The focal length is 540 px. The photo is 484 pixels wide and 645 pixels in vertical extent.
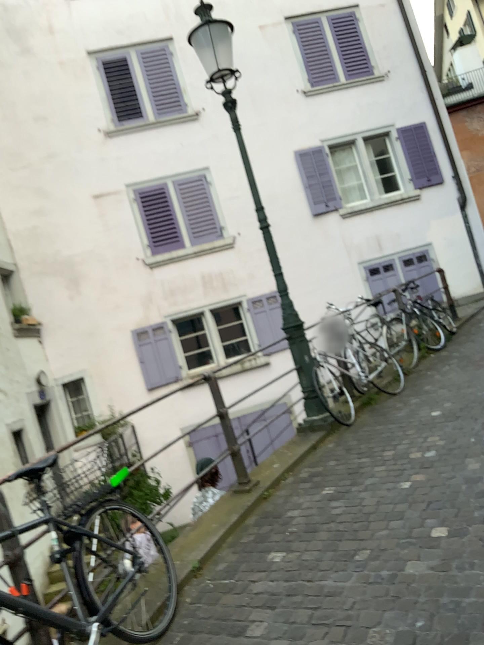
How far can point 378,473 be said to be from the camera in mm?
3768

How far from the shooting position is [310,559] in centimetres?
289

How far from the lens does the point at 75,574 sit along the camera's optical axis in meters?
2.36

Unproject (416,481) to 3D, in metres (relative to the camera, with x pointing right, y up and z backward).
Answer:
(1.11, -1.03, -3.46)

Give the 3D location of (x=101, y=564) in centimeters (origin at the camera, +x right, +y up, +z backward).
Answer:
(-68, -116, -257)

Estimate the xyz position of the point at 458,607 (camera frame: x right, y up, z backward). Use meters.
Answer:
(0.88, -1.17, -2.21)

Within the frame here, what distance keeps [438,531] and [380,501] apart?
55cm

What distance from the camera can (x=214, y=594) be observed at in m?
2.84

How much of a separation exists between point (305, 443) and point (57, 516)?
2852mm

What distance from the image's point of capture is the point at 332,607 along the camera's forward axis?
2441mm

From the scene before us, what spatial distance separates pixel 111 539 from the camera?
106 inches

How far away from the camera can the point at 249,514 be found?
3.72 meters

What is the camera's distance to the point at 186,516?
12.8 ft

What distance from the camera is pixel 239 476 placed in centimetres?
424
